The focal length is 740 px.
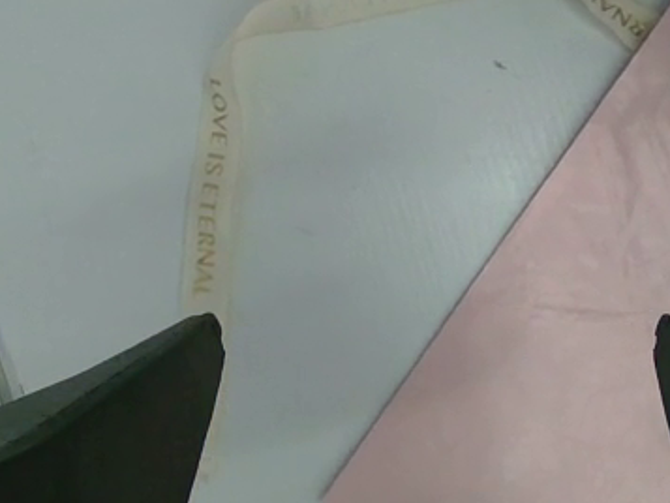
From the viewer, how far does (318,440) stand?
391 millimetres

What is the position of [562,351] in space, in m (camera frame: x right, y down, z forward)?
(0.116, 0.052, 0.366)

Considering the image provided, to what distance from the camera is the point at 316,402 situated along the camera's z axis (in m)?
0.390

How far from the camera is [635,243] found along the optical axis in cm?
35.7

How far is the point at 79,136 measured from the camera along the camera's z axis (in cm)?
39.9

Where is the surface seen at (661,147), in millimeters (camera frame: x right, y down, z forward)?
(164, -53, 351)

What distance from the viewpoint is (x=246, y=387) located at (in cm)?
39.5

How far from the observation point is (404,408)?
0.381 metres

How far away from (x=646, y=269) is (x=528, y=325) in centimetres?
6.7

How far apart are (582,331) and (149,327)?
225 millimetres

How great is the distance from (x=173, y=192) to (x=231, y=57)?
7.5cm

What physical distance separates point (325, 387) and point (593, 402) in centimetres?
13.9

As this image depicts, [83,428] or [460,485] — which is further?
[460,485]

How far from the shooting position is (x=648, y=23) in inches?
13.78

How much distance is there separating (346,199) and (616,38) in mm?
159

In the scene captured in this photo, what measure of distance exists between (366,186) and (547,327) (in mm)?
117

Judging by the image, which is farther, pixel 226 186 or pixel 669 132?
pixel 226 186

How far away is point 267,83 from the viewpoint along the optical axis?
15.03 inches

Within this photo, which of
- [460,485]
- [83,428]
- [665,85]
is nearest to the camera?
[83,428]

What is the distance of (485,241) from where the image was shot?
370 millimetres

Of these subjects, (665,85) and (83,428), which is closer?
(83,428)

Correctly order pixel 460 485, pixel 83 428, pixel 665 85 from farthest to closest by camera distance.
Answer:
pixel 460 485 > pixel 665 85 > pixel 83 428

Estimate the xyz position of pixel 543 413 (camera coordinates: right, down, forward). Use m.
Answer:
(0.107, 0.084, 0.369)
